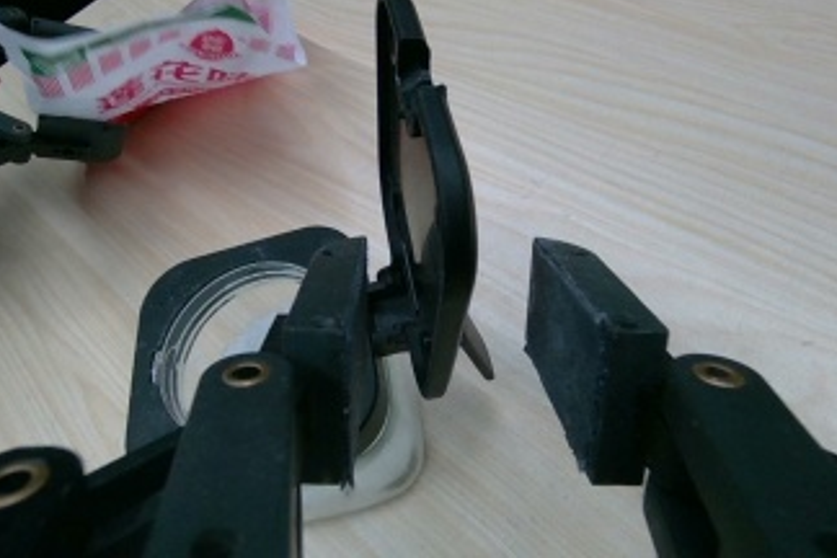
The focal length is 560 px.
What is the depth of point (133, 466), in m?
0.064
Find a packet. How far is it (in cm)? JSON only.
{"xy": [99, 73], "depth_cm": 27.8}
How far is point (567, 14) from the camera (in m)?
0.341
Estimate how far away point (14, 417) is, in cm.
26.6
